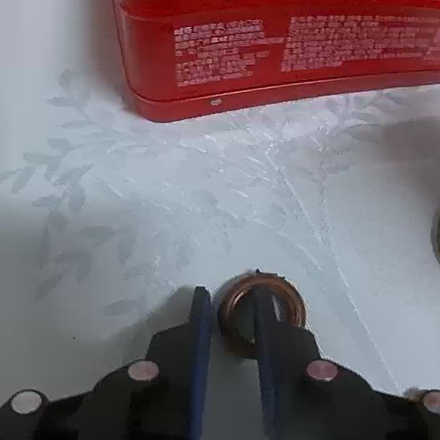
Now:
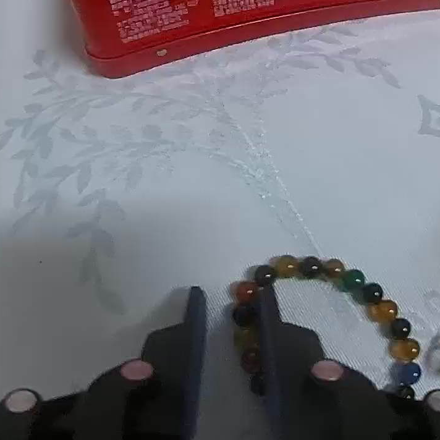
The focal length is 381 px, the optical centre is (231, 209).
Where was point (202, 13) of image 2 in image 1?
[268, 66]
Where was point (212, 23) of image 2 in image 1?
[277, 77]
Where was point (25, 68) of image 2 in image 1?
[48, 90]
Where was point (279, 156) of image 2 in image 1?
[340, 242]
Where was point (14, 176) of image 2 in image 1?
[36, 227]
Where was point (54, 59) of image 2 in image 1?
[84, 86]
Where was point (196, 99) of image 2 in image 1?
[253, 164]
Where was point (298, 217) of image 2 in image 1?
[359, 311]
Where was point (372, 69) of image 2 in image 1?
[426, 148]
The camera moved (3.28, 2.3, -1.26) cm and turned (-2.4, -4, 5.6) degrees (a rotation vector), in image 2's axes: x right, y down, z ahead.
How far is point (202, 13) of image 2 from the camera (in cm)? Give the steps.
Match in image 1: (268, 66)
Lens distortion: too large to triangulate
Estimated depth ≈ 15.7 cm
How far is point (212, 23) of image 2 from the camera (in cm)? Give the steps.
Match in image 1: (277, 77)
Lens distortion: too large to triangulate
Estimated depth ≈ 16.3 cm
